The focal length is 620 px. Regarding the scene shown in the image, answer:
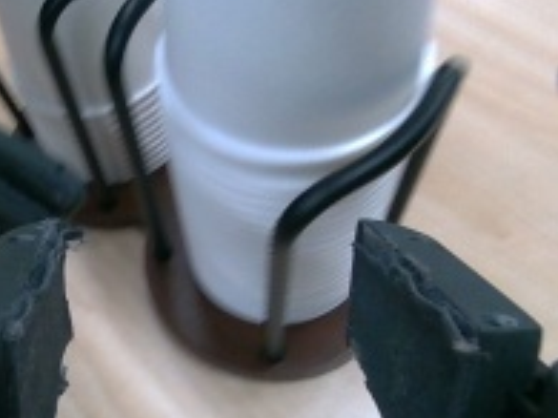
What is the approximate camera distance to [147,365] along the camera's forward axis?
250 millimetres

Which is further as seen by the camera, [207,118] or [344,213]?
[344,213]

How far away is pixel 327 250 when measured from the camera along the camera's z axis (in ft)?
0.68

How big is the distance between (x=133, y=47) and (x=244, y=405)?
0.14m

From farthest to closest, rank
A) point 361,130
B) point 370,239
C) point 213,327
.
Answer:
1. point 213,327
2. point 361,130
3. point 370,239

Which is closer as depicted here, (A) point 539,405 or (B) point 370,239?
(A) point 539,405

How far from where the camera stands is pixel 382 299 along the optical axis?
0.09 metres

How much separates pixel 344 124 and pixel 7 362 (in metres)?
0.11

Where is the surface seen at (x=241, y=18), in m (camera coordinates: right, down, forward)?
(-0.009, -0.041, 0.138)

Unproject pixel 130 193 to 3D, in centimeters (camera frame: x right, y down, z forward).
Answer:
(-6.9, -0.7, 28.1)

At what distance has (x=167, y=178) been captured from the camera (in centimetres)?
28.5

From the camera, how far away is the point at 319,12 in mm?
135

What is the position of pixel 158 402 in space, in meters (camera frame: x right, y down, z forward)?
(-0.048, 0.078, 0.243)

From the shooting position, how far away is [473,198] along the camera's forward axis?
0.30 meters

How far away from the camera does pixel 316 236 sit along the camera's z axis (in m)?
0.20

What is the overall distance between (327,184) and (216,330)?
0.388 feet

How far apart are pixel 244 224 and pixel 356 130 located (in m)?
0.05

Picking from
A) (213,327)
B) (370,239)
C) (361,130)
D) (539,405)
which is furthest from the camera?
(213,327)

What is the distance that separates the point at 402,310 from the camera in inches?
3.45

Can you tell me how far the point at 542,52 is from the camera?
0.34 m

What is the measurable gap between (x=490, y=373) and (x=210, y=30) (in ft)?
0.33

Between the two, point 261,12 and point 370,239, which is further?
point 261,12

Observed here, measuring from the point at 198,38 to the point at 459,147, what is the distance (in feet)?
0.63
